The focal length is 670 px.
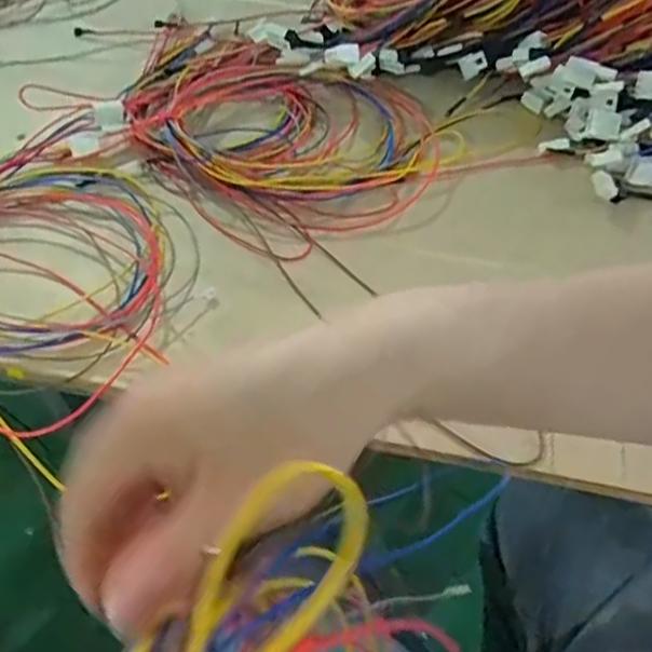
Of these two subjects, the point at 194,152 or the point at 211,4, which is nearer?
the point at 194,152

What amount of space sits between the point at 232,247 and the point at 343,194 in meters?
0.103

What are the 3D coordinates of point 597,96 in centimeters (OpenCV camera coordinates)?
(23.5, -19.8, 57.7)

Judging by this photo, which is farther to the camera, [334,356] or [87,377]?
[87,377]

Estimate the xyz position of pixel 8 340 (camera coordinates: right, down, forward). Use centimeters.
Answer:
(-22.2, 1.0, 46.7)

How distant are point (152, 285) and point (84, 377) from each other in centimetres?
8.5

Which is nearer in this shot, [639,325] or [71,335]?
[639,325]

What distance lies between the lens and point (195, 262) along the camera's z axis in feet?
1.712

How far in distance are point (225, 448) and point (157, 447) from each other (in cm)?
2.1

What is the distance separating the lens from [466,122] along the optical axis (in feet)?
2.125

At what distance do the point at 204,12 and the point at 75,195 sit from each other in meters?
0.303

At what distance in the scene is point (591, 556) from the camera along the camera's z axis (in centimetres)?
57.6

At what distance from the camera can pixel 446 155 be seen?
2.029 ft

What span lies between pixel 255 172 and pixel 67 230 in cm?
15.8

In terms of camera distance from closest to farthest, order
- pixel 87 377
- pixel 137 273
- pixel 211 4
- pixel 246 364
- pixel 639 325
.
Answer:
1. pixel 246 364
2. pixel 639 325
3. pixel 87 377
4. pixel 137 273
5. pixel 211 4

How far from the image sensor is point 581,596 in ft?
1.857

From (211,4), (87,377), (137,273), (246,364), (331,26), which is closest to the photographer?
(246,364)

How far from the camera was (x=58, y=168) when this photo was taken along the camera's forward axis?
22.52 inches

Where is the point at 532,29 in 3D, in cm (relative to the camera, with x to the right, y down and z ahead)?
(20.1, -28.8, 64.8)

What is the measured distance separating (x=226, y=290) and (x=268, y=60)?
11.27 inches

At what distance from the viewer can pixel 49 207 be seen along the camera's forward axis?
546 mm

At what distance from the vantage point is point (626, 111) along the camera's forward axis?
0.575m

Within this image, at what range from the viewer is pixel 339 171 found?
0.569 metres
